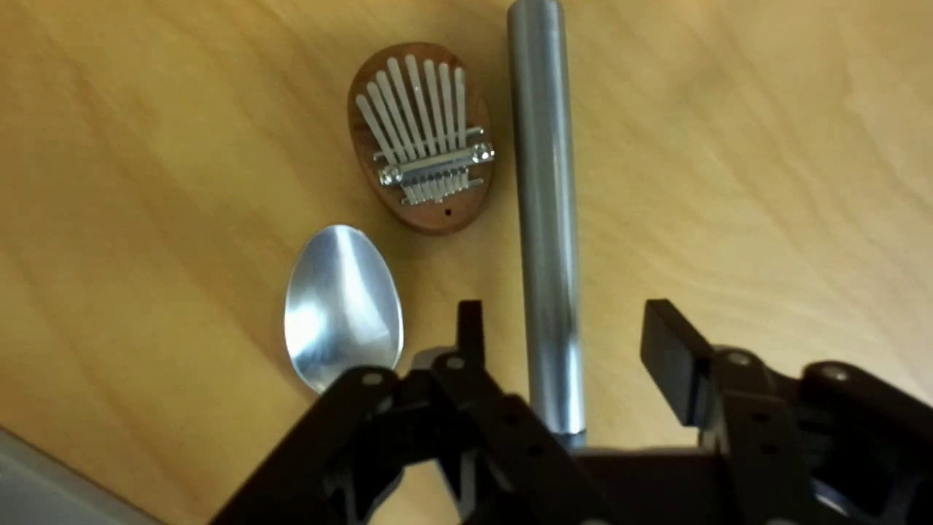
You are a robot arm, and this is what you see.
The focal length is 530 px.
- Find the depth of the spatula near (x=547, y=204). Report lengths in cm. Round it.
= 18
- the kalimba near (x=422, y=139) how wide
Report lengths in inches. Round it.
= 2
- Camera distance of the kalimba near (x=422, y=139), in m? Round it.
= 0.20
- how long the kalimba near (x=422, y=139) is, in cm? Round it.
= 7
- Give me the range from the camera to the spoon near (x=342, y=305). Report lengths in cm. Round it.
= 19
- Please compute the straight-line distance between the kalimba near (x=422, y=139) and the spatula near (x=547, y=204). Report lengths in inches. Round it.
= 2
